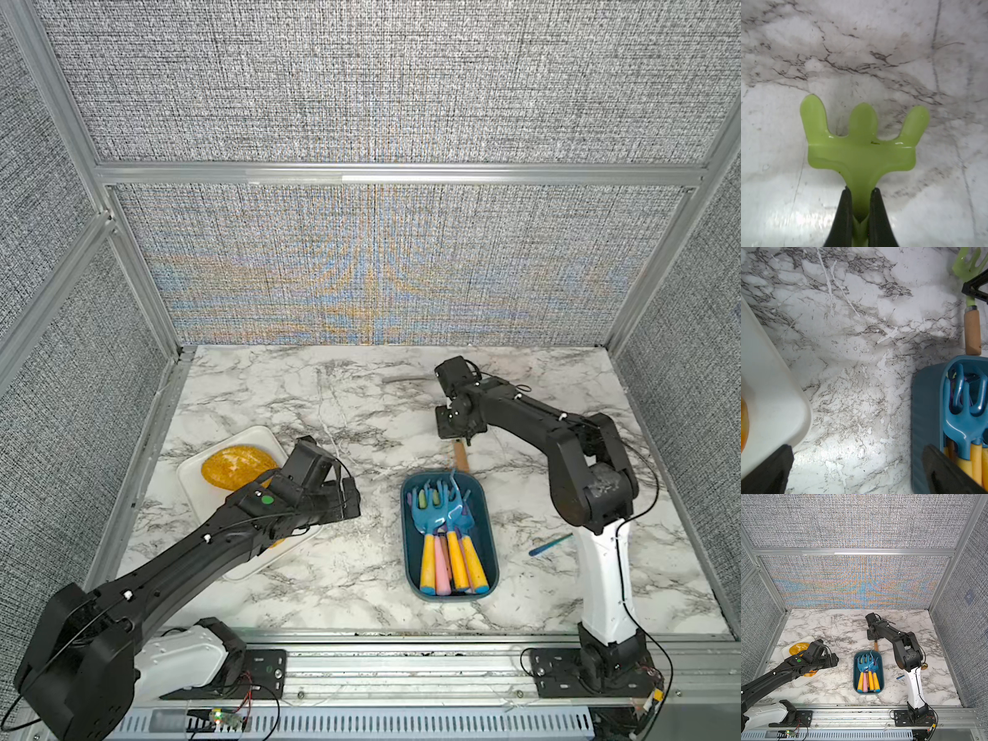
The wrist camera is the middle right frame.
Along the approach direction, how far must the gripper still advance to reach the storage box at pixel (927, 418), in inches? 3.2
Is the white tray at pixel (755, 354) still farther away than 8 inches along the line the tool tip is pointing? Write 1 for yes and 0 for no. 0
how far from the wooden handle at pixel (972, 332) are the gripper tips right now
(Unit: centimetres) 26.0
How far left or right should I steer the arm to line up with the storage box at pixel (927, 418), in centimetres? 10.0 to the right
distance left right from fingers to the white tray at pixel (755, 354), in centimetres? 11.1 to the left
